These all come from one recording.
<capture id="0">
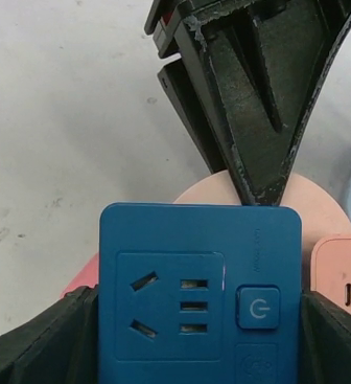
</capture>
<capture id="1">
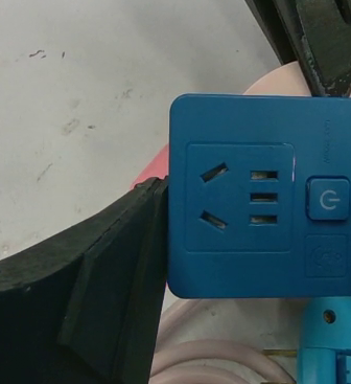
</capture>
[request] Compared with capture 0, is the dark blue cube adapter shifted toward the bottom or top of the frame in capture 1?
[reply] top
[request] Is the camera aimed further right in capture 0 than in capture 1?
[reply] yes
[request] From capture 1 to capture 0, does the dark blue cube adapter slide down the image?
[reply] yes
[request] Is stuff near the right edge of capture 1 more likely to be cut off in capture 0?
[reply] no
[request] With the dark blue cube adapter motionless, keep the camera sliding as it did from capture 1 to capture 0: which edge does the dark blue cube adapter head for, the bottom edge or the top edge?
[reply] the bottom edge
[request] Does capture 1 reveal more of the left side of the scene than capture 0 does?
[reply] yes
